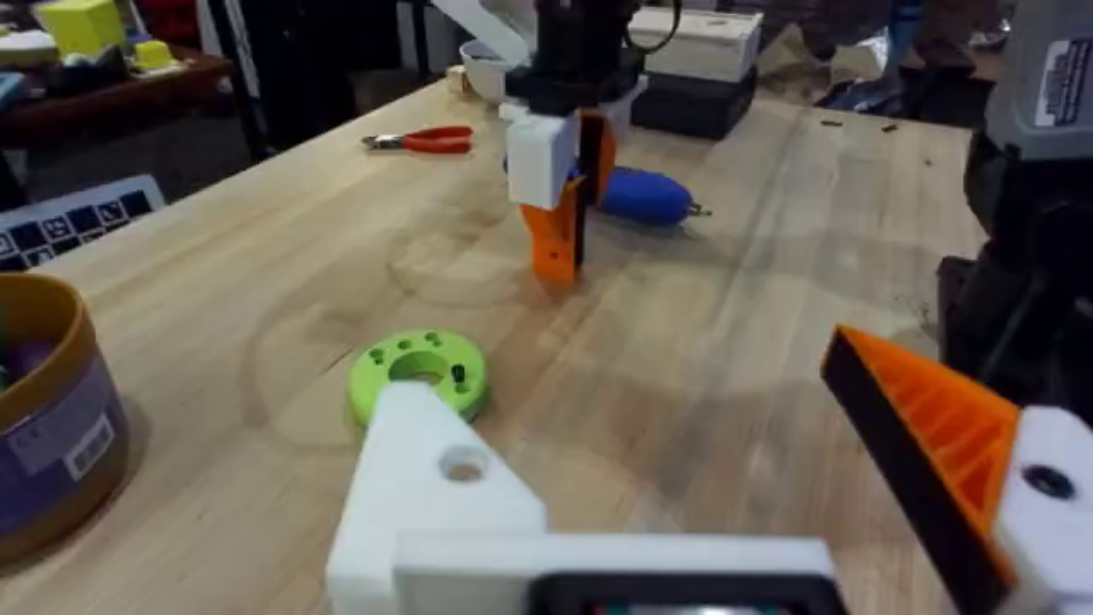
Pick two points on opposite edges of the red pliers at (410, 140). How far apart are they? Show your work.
True size ≈ 12.9 cm
Endpoints: (364, 140), (470, 140)
Size in pixels = 470 − 364 = 106 px
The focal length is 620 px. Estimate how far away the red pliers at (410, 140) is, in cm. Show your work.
Depth = focal length × true size ÷ size in pixels = 620 × 12.9 ÷ 106 = 75.5 cm
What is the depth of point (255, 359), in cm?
44.1
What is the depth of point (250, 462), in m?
0.367
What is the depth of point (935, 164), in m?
0.711
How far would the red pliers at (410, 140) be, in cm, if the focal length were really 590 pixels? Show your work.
Depth = focal length × true size ÷ size in pixels = 590 × 12.9 ÷ 106 = 71.8 cm
